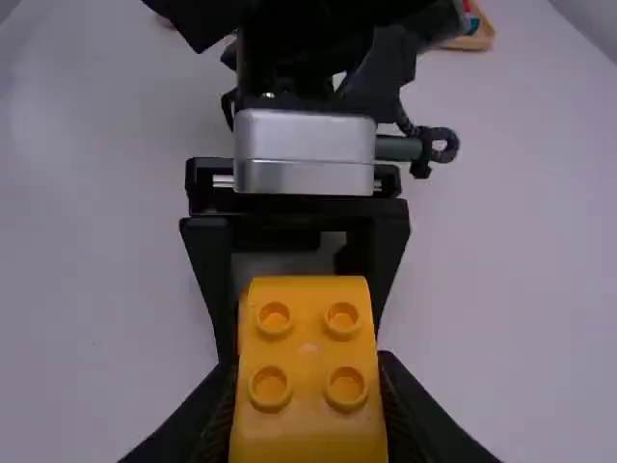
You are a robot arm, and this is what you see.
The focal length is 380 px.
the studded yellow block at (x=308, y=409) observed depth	8 cm
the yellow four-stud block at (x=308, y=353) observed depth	9 cm
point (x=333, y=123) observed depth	11 cm
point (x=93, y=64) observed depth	33 cm
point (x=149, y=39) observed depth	37 cm
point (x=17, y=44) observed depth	34 cm
